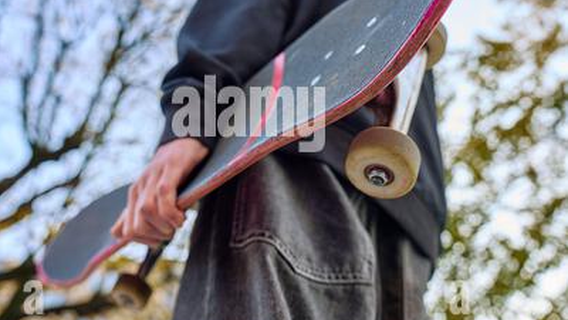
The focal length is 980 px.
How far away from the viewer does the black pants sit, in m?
1.48 m

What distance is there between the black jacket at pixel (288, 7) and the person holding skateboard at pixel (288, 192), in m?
0.39 m

